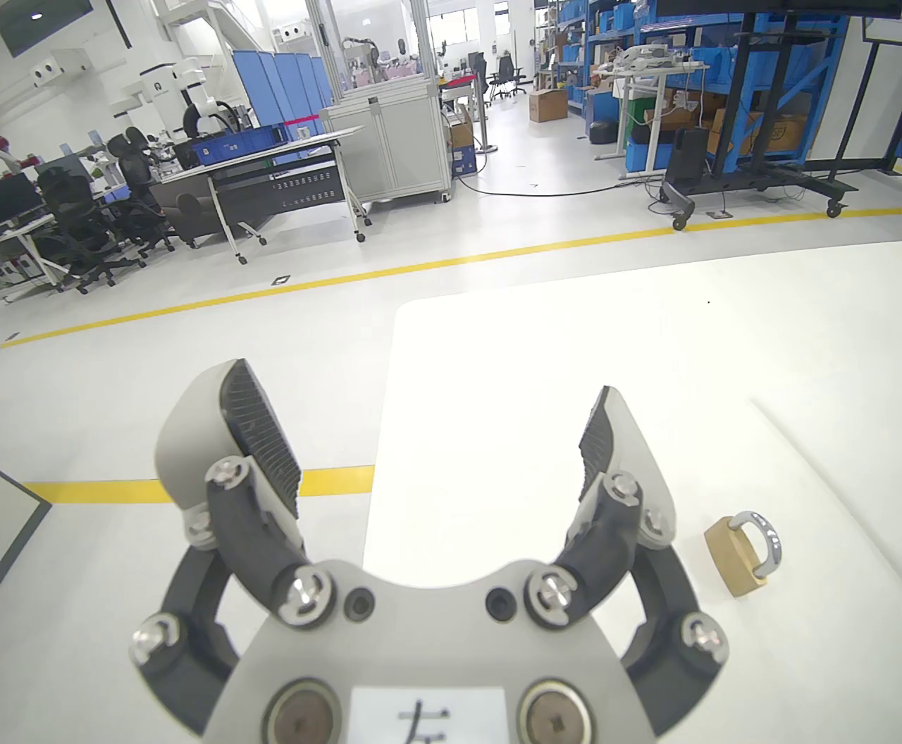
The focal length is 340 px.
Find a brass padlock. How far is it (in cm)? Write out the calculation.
Location: (731, 549)
Endpoints: (729, 516), (763, 584)
Size in the image = sqrt((763 - 729)^2 + (584 - 516)^2) = 76 px
Real size ≈ 4.4 cm
Distance = focal length * real size / size in the image = 340 * 4.4 / 76 = 19.7 cm
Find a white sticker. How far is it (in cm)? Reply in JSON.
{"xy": [383, 714], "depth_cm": 4.8}
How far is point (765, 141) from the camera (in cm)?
192.1
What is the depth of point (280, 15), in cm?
371.1
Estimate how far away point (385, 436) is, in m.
0.354
